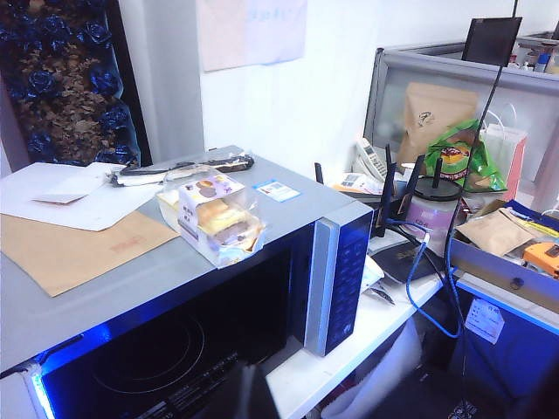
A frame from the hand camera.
claw tip to the brown envelope at pixel (x=61, y=257) distance: 385 millimetres
